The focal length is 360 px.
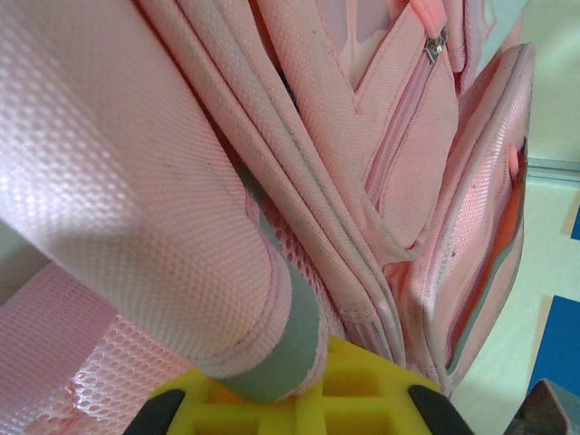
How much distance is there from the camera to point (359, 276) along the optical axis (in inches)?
4.32

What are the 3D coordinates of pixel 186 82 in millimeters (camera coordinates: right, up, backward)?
(-19, 24, -65)

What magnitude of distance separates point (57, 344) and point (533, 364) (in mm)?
721

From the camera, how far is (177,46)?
0.062 metres

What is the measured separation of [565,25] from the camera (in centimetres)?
44.9

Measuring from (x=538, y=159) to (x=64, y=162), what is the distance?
0.837m

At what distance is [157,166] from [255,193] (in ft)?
0.112

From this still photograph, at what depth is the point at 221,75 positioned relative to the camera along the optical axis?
6.9cm

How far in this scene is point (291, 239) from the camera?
9.5 centimetres

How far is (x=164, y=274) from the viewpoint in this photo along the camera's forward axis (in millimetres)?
50

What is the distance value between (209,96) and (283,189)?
0.027 m

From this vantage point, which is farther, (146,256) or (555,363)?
(555,363)

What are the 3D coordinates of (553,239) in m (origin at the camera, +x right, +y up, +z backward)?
(0.488, -0.045, -0.655)

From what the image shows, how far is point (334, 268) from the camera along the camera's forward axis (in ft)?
0.335

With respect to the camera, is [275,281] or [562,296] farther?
[562,296]

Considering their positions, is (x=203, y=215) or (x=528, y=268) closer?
(x=203, y=215)

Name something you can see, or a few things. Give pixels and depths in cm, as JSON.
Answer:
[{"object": "pink backpack strap", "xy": [272, 362], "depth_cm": 5.6}]

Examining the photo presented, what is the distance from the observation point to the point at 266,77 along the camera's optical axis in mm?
76
